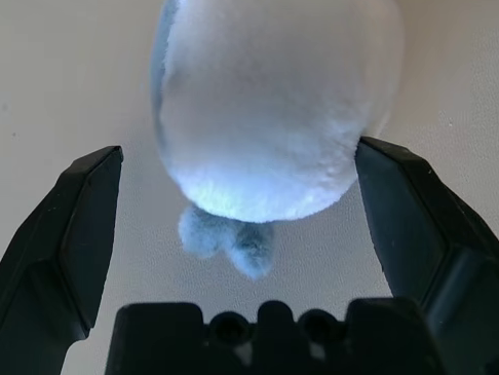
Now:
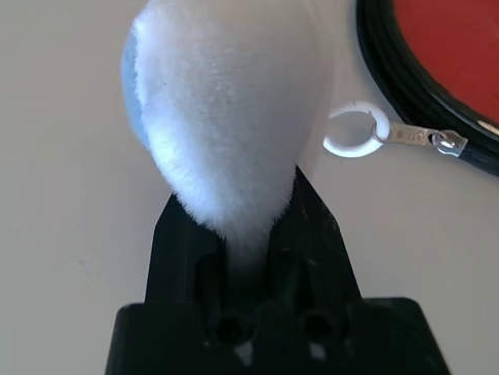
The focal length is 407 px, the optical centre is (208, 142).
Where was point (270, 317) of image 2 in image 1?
on the gripper
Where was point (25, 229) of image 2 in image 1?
out of view
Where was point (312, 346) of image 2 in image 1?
on the gripper
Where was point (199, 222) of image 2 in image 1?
moved
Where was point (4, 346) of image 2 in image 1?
out of view
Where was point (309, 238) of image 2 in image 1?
on the gripper
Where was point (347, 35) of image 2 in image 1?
out of view
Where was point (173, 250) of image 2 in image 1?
on the gripper
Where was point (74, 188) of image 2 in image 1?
out of view
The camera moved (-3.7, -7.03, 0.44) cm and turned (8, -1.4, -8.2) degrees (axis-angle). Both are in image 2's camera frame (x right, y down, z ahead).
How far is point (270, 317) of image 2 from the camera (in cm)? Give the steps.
Match in image 1: it moves with the camera, so can't triangulate
Depth: about 6.3 cm
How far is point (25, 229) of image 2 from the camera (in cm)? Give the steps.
Match in image 1: out of view, so can't triangulate
Depth: about 18.6 cm
